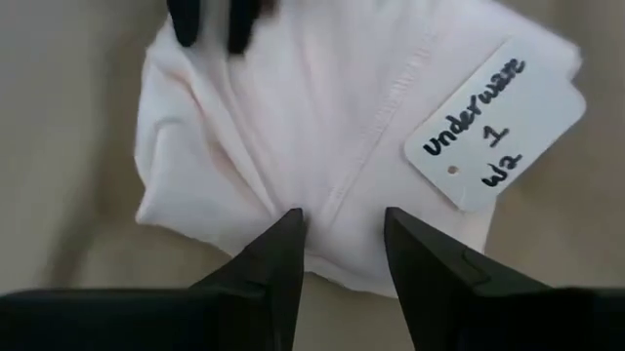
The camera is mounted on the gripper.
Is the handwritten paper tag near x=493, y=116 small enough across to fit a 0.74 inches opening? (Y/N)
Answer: N
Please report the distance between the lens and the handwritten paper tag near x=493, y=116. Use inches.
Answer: I'd estimate 4.0 inches.
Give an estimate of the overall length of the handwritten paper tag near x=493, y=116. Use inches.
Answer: Probably 2.0 inches.
